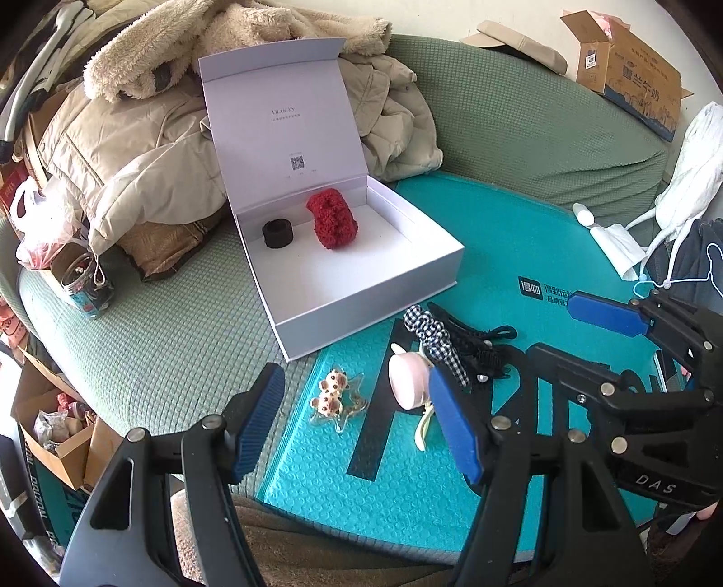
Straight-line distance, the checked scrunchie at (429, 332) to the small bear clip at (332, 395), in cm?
Close to 10.9 cm.
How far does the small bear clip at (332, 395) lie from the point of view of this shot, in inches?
Around 8.4 in.
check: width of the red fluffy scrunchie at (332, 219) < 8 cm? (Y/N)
Y
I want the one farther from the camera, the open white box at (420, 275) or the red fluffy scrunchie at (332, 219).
It's the red fluffy scrunchie.
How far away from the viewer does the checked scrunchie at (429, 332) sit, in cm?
Maybe 25.7 cm.
